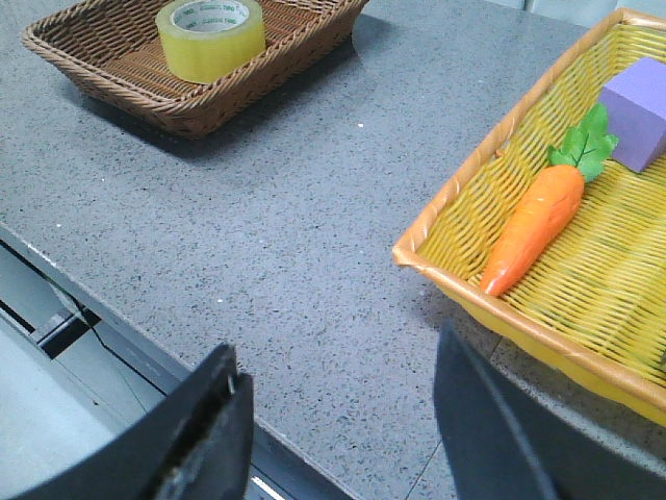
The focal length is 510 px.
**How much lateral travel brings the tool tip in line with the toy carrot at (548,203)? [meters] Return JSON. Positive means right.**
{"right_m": 0.155}

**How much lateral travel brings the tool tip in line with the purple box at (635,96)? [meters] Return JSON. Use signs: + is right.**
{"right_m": 0.236}

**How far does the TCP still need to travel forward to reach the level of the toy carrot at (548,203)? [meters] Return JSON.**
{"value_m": 0.264}

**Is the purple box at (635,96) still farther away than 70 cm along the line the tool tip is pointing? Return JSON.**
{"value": false}

